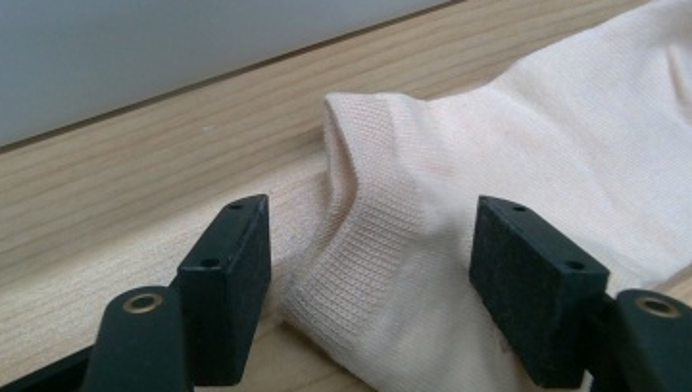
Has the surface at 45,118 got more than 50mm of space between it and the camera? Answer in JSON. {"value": true}
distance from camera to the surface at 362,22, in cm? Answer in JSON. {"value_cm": 15}
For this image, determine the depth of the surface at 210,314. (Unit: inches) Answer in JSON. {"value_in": 3}
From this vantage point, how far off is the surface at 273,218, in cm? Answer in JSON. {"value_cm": 12}
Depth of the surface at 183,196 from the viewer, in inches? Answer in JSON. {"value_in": 5}
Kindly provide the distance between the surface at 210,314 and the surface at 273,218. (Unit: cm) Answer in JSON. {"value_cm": 6}
